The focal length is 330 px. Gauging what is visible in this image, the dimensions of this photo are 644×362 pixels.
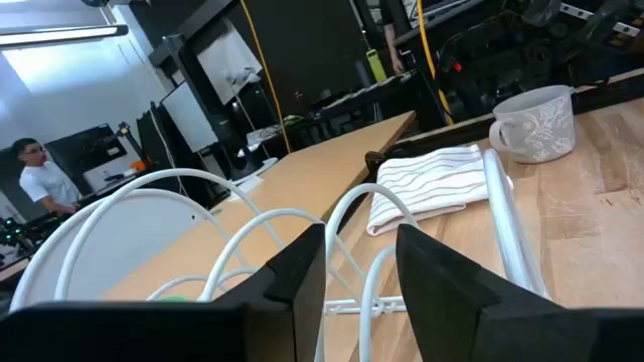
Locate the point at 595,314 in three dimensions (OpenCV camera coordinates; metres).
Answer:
(0.030, 0.014, 0.035)

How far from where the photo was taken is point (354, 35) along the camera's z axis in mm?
2221

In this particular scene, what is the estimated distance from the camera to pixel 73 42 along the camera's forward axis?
3.273 meters

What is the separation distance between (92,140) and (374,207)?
3609 millimetres

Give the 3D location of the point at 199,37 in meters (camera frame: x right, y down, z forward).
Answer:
(-0.999, -1.164, 2.586)

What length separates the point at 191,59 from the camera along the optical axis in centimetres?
156.5

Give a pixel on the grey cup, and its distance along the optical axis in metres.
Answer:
[532,123], 0.475 metres

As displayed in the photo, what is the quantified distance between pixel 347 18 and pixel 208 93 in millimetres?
1157

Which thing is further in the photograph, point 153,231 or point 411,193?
point 411,193

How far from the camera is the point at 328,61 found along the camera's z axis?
235.6 centimetres

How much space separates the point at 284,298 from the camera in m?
0.060

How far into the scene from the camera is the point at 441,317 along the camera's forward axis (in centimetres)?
7.2

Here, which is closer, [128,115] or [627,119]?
[627,119]

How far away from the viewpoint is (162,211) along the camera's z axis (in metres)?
0.308

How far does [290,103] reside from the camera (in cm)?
258.0

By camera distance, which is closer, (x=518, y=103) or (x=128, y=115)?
(x=518, y=103)

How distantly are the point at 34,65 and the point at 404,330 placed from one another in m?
4.151

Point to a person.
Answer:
[40,176]

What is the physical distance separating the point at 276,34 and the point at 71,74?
234.4cm
